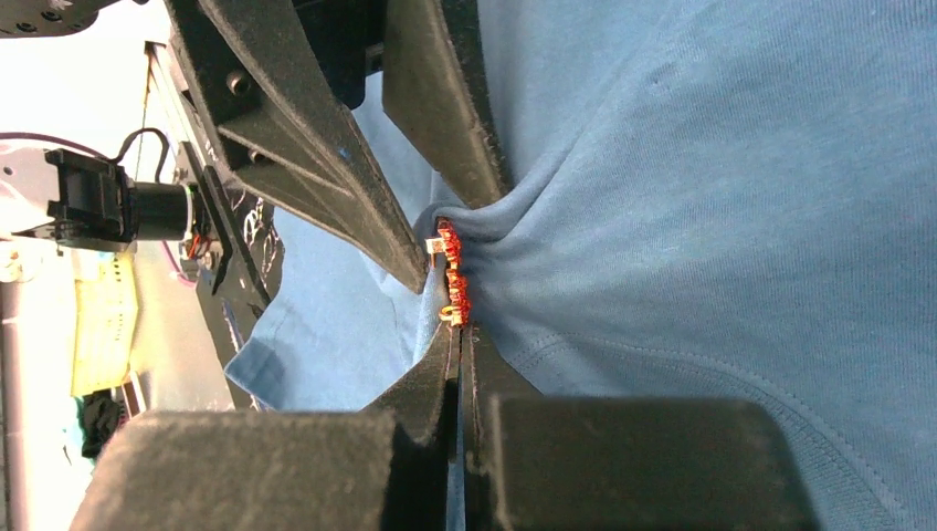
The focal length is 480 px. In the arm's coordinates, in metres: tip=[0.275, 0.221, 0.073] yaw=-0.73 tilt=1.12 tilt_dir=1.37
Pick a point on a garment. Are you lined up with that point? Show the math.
Garment: at (701, 254)
Going straight down, the gripper lands at: (511, 320)
Gap right in the picture ≈ 0.064 m
Gap up in the picture ≈ 0.021 m
Picture right, in the arm's axes = (cos(yaw), sin(yaw)) = (cos(-0.73), sin(-0.73)) = (0.745, -0.667)
Picture up, in the arm's axes = (-sin(yaw), cos(yaw)) = (0.667, 0.745)
Move = gap right · picture right + gap up · picture up = 0.064 · (0.745, -0.667) + 0.021 · (0.667, 0.745) = (0.062, -0.027) m
Target = tip + move = (0.275, 0.221) + (0.062, -0.027) = (0.337, 0.194) m
Length of the move = √(0.062² + (-0.027)²) = 0.068 m
Lined up (within 0.02 m)? 0.068 ≥ 0.02, so no
